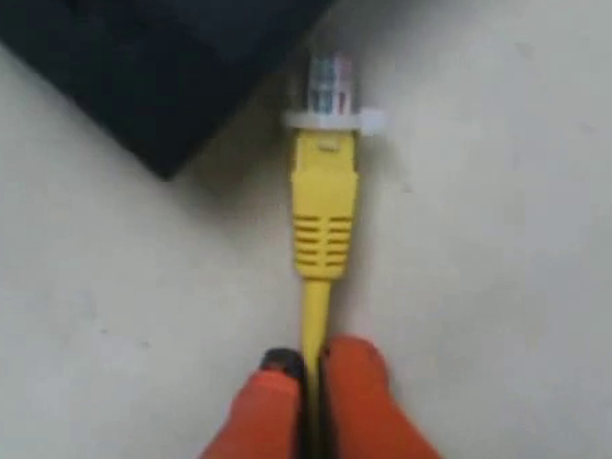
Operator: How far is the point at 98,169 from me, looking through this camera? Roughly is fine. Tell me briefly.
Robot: 123mm.
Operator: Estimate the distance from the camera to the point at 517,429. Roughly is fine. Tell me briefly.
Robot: About 141mm from the camera.
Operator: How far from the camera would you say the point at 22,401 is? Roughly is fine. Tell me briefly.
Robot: 133mm or so.
